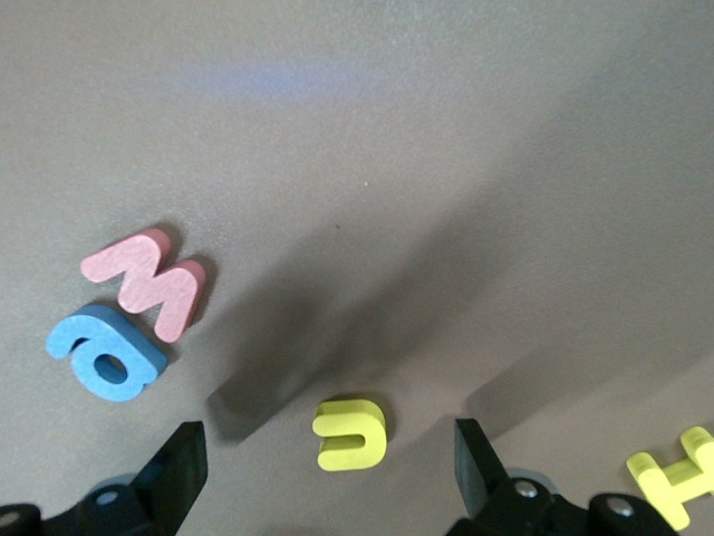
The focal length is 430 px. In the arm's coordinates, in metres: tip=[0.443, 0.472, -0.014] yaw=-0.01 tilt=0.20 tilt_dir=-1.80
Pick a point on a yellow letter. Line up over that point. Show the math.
Yellow letter: pixel (350, 432)
Spot straight below the gripper: (331, 427)
Error right in the image ≈ 0.008 m
Error up in the image ≈ 0.011 m
Image right, in the arm's axes = (cos(yaw), sin(yaw)) = (cos(-0.01), sin(-0.01)) = (1.000, -0.010)
Image up, in the arm's axes = (-sin(yaw), cos(yaw)) = (0.010, 1.000)
Move = error right × image right + error up × image up = 0.008 × (1.000, -0.010) + 0.011 × (0.010, 1.000) = (0.008, 0.011) m
Target = tip + move = (0.443, 0.472) + (0.008, 0.011) = (0.451, 0.483) m
Length of the move = √(0.008² + 0.011²) = 0.014 m
Lined up before the move (within 0.02 m)? 0.014 < 0.02, so yes
